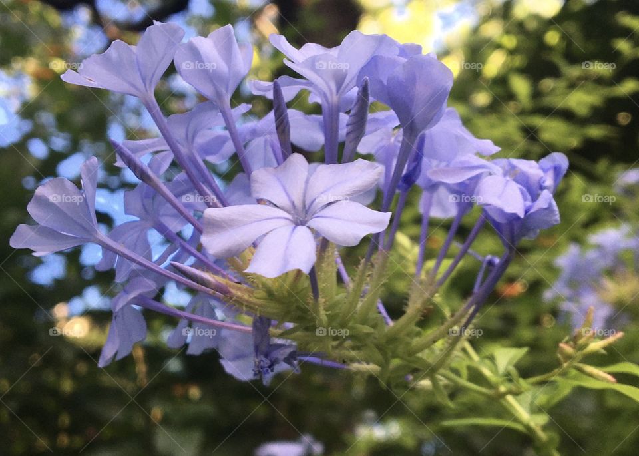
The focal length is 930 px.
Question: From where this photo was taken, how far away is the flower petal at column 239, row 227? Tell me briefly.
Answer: Looks like 0.129 meters.

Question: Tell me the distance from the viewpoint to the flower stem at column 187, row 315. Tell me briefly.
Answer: Close to 0.146 meters.

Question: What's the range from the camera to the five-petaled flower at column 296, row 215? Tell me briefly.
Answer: It's 0.135 meters away.

